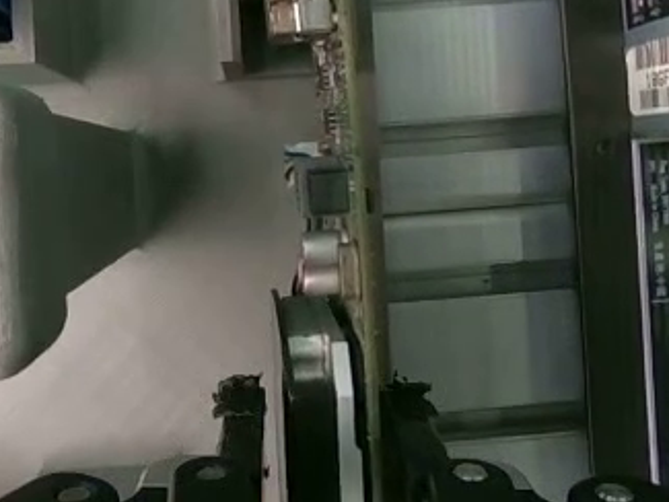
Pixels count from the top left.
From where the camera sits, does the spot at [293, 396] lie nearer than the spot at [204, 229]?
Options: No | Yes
Yes
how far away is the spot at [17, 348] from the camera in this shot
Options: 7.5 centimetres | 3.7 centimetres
7.5 centimetres
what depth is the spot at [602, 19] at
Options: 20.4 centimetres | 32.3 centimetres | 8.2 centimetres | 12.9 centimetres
20.4 centimetres
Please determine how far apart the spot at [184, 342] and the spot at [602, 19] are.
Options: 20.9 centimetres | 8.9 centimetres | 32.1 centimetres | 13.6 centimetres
13.6 centimetres
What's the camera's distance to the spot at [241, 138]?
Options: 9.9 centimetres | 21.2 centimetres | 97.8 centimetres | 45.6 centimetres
21.2 centimetres
